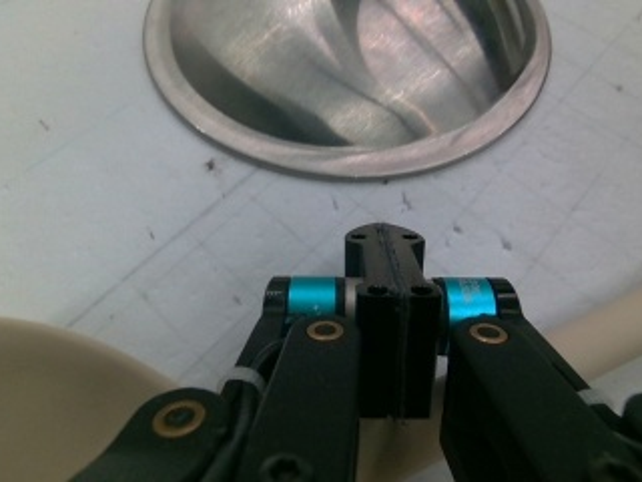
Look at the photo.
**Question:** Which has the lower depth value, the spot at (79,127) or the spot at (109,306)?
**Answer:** spot at (109,306)

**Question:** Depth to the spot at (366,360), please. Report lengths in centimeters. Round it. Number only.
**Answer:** 7

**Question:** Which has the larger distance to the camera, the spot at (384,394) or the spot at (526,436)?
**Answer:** spot at (384,394)

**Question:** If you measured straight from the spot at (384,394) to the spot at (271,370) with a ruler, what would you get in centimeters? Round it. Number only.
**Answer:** 2

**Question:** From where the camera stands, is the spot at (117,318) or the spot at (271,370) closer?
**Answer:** spot at (271,370)

